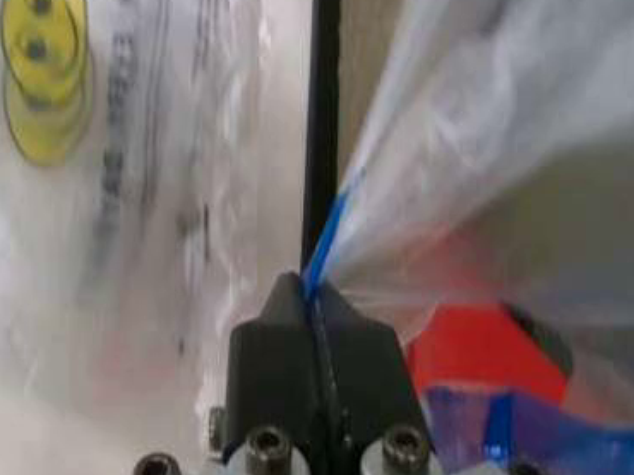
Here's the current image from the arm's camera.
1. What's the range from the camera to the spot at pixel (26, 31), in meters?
Approximately 0.38 m.
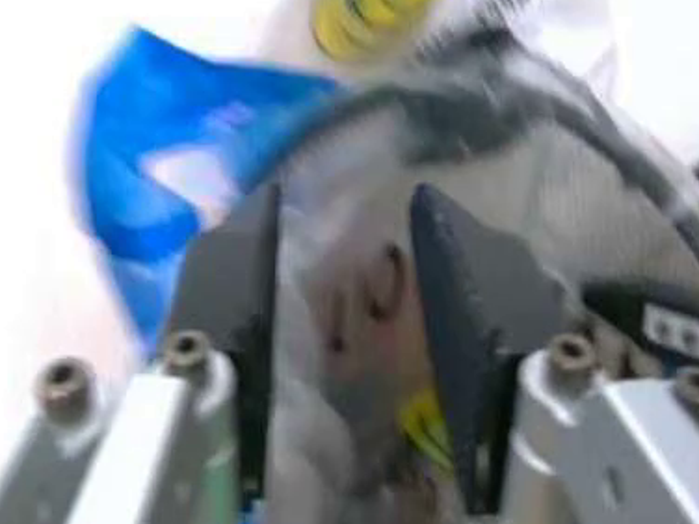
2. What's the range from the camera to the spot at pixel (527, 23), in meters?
Approximately 0.49 m.
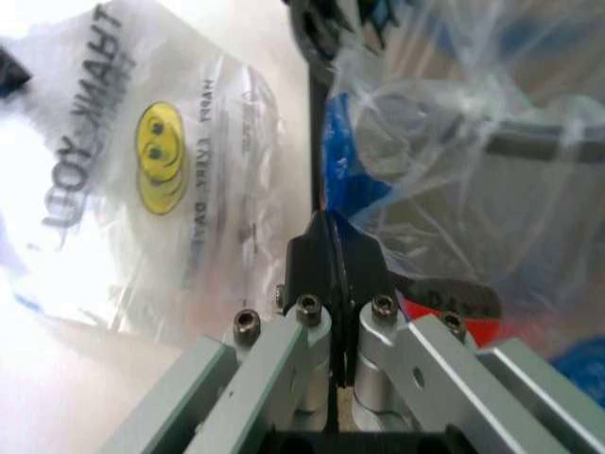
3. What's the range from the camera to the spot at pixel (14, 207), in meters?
Approximately 0.29 m.
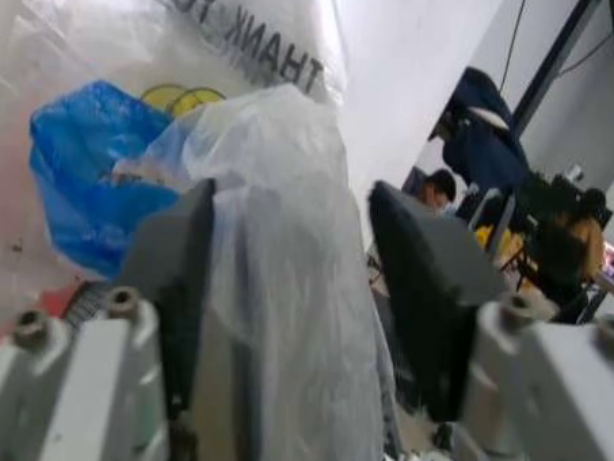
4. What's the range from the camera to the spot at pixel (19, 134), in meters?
Approximately 0.32 m.
